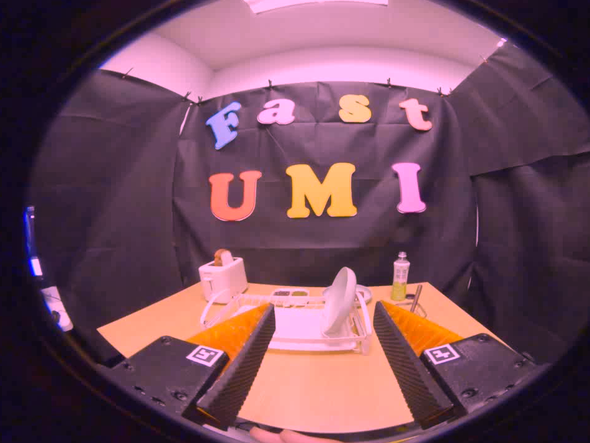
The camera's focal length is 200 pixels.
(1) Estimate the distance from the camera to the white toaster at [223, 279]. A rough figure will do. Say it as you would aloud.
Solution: sixty-six centimetres
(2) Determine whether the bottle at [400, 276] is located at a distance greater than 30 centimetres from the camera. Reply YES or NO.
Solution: YES
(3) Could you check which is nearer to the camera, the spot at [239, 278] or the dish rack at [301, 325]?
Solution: the dish rack at [301, 325]
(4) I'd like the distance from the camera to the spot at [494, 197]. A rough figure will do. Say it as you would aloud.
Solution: sixty centimetres
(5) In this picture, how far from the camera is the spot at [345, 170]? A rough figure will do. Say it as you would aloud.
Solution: ninety-five centimetres
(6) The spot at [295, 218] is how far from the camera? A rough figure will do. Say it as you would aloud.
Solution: ninety-eight centimetres
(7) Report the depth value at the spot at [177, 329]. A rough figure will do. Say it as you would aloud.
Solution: forty-three centimetres
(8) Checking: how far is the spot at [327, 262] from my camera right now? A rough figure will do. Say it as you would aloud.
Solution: ninety-five centimetres
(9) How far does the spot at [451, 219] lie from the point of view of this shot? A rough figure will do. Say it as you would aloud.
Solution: eighty-two centimetres
